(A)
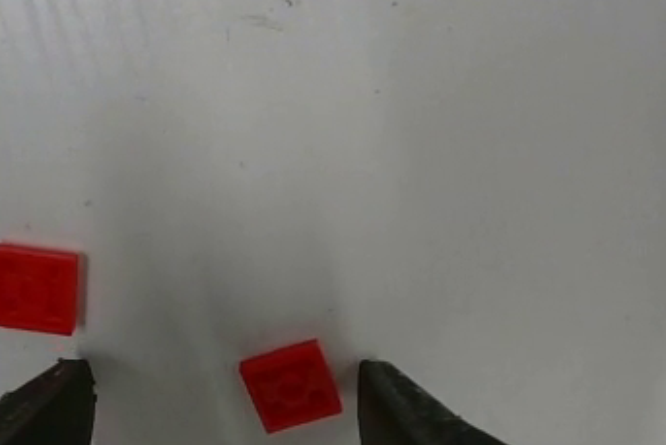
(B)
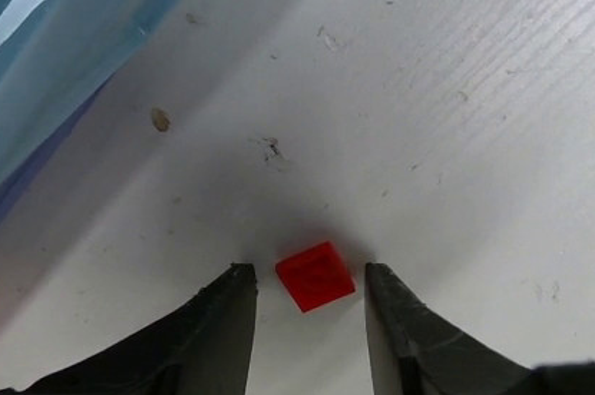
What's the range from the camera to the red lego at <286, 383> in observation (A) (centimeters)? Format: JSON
{"answer_cm": 14.8}
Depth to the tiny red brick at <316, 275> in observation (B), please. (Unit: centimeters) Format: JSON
{"answer_cm": 14.6}
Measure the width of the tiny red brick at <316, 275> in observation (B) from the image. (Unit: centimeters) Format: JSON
{"answer_cm": 1.7}
